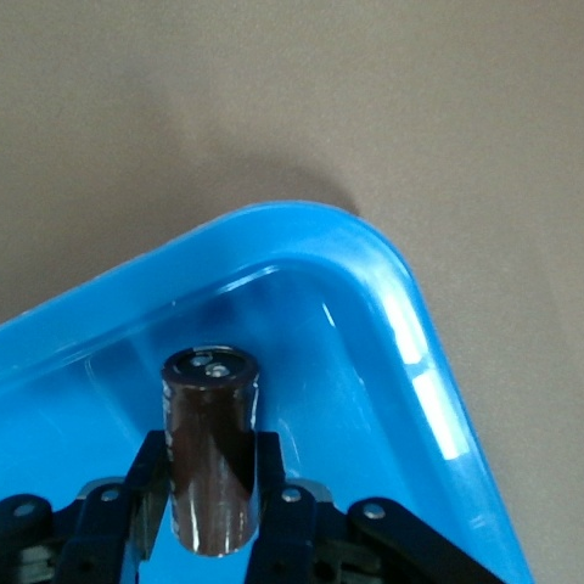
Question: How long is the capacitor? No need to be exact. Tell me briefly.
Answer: The true length of the capacitor, not its pixel size, is 0.07 m.

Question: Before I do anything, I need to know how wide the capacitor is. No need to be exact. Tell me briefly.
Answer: The real-world width of the capacitor is close to 0.03 m.

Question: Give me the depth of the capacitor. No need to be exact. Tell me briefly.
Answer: Measured from the camera, the capacitor is 0.14 m away.

